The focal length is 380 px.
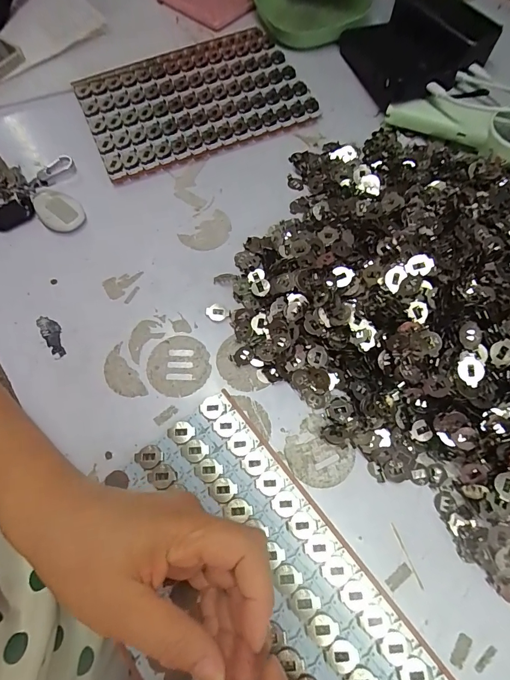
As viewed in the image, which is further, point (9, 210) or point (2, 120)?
point (2, 120)

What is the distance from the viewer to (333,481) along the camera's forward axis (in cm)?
29.1

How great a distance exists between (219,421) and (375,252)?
192 mm

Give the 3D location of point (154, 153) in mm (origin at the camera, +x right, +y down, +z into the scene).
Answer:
(-107, -200, 406)

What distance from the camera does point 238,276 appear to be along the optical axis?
0.357 metres

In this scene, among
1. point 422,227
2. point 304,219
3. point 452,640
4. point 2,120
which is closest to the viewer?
point 452,640

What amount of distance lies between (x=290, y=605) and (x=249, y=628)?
0.299 feet

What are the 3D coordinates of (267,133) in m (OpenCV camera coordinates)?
(0.014, -0.229, 0.420)

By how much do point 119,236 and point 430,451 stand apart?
0.339 meters

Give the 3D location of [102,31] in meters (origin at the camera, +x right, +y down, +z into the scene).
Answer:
(-0.186, -0.377, 0.463)

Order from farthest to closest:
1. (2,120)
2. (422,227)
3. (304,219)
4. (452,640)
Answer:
1. (2,120)
2. (304,219)
3. (422,227)
4. (452,640)

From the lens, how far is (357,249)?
1.073ft

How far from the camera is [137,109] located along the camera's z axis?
428 mm

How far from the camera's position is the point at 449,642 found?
25.1 cm

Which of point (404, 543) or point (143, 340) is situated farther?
point (143, 340)

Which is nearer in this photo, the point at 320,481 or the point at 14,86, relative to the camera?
the point at 320,481

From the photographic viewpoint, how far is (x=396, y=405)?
30.2 cm

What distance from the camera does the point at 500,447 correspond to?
0.266 metres

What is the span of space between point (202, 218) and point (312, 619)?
0.349 metres

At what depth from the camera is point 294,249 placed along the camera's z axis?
34.4cm

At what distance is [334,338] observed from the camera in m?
0.311

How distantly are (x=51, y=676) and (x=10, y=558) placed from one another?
8.6cm

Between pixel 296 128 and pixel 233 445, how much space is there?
35.0cm
